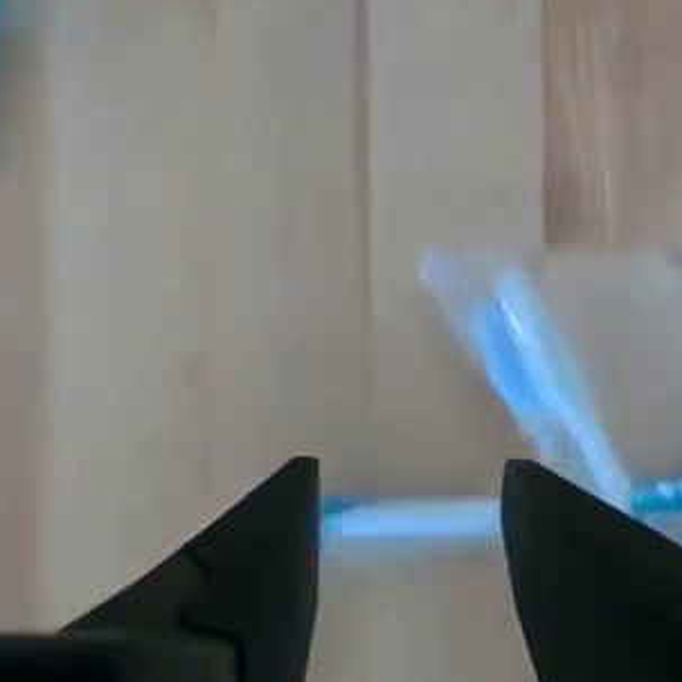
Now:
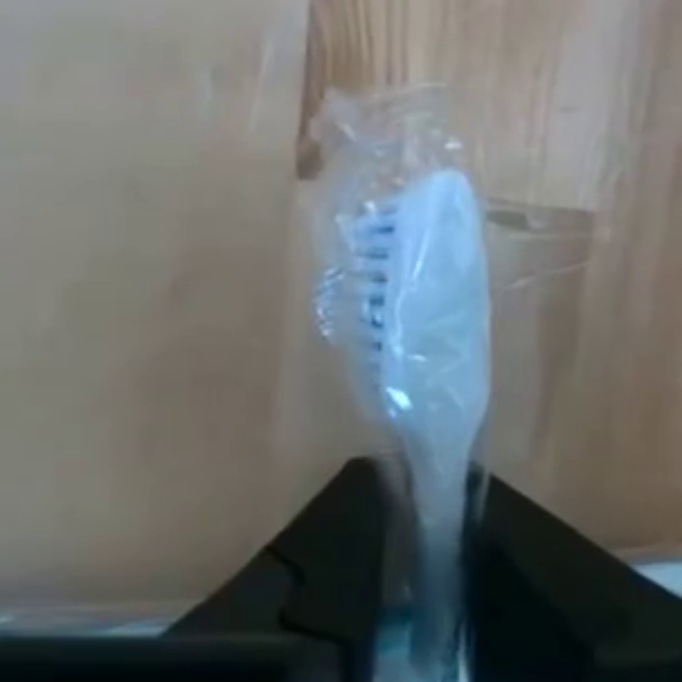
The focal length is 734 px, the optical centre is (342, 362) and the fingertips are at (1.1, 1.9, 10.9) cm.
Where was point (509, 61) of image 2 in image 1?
[664, 172]
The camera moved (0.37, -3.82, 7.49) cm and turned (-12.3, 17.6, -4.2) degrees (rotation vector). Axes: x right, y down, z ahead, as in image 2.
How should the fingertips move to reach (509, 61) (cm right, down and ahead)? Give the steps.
Match in image 1: (664, 172)
Lens distortion: small
Without the rotation = (664, 172) rotated by (12.3, -17.6, 4.2) degrees = (452, 32)
Shift in x = 452 - 509 = -57 px
Pixels from centre = 452 - 342 = 110 px
Depth = (focal length * move right - pixels from centre * move ahead) / shift = (734 * 0.37 - 110 * 7.49) / (-57) = (271.58 - 823.9) / (-57) = -552.32 / (-57) = 9.7 cm
Right of the camera = (x - centre x) * depth / focal length = (509 - 342) * 9.7 / 734 = 2.2 cm
Down from the camera = (y - centre y) * depth / focal length = (61 - 362) * 9.7 / 734 = -4.0 cm
From the fingertips = (right, down, depth) - fingertips = (2.2, -4.0, 9.7) - (1.1, 1.9, 10.9) = (1.1, -5.9, -1.2) cm
Would the fingertips close on that exact spot? no
